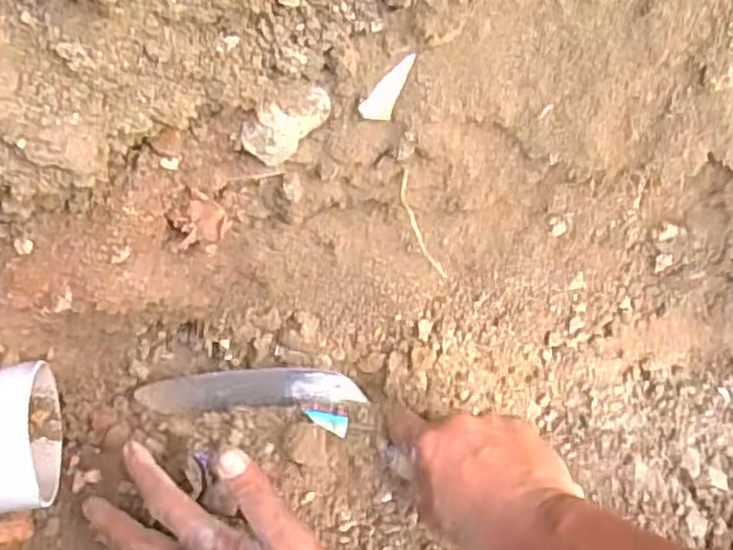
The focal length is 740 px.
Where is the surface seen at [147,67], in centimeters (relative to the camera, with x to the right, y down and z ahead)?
(-9.1, -8.7, 30.8)

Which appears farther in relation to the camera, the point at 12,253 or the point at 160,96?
the point at 12,253

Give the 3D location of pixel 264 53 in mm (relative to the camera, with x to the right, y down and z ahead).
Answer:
(-46, -100, 332)

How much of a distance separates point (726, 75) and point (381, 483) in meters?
0.329

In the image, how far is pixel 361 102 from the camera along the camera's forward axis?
0.365 metres

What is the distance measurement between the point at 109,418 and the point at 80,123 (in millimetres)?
270

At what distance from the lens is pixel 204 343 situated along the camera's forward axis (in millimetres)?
505

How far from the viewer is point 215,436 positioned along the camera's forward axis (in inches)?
19.50

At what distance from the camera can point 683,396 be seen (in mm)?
590

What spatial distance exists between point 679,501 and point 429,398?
20.1 centimetres

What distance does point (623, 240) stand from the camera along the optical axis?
521 mm

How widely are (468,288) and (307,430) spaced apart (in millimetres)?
156

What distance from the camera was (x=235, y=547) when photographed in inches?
16.62

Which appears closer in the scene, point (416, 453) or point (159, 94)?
point (159, 94)

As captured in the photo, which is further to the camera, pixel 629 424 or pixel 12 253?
pixel 629 424

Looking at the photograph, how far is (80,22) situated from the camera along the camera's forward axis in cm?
27.7

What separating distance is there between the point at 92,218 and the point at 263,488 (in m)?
0.180

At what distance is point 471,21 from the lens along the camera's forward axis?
355 millimetres

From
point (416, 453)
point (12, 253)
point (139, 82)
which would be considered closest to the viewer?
point (139, 82)

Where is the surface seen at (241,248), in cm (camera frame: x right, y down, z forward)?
(-7.6, -1.6, 45.1)

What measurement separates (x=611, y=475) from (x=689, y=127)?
261 millimetres

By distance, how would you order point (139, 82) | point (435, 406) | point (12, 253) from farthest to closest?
1. point (435, 406)
2. point (12, 253)
3. point (139, 82)

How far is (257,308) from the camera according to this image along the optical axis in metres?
0.502
